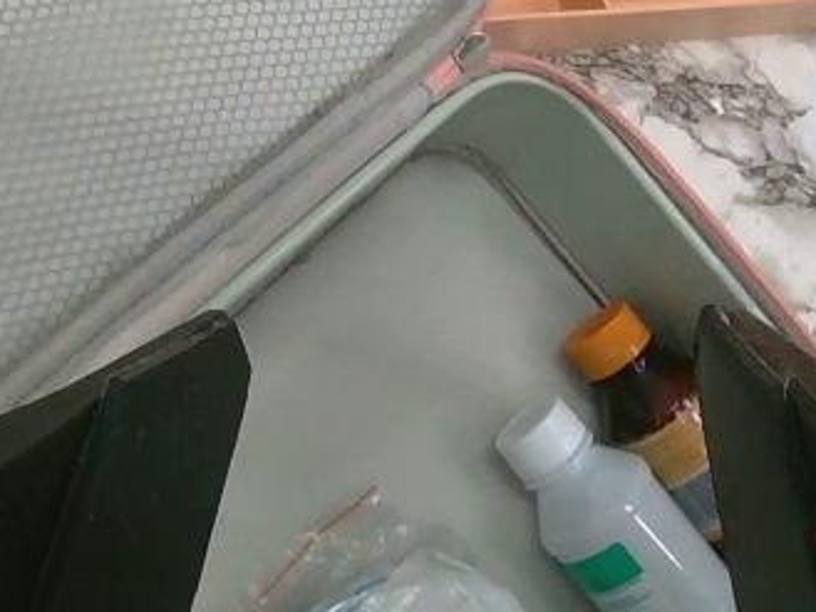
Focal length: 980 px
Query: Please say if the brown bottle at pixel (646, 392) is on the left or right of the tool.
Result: I'm going with right.
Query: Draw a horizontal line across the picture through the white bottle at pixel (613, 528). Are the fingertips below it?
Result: No.
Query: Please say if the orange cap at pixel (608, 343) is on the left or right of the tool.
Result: I'm going with right.
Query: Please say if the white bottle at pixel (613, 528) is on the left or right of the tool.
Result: I'm going with right.
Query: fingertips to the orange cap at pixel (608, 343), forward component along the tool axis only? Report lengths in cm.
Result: Approximately 10.6 cm.
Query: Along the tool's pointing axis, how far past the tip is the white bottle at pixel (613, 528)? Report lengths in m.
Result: That'd be 0.043 m.
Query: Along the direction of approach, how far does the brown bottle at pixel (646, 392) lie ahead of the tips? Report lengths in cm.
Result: Roughly 9.2 cm ahead of the tips.
